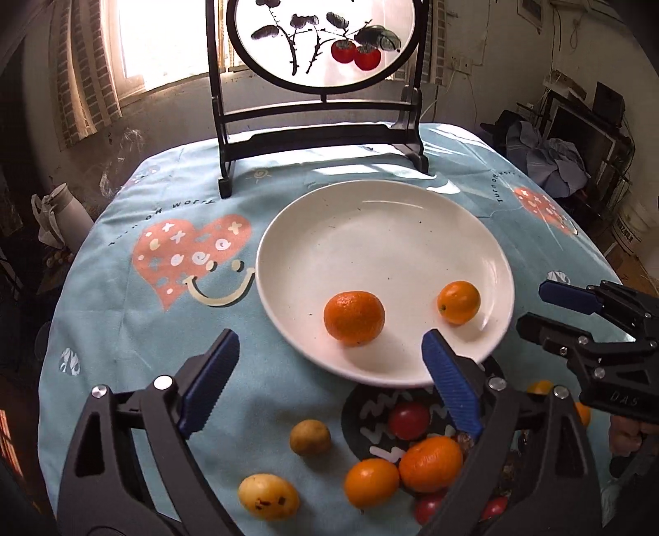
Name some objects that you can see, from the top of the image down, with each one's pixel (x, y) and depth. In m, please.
1. red cherry tomato: [344, 51], 0.293 m
2. red cherry tomato: [366, 58], 0.302 m
3. white plate: [401, 243], 0.279 m
4. blue cloth: [126, 316], 0.193 m
5. red cherry tomato: [409, 421], 0.141 m
6. yellow potato: [311, 437], 0.136 m

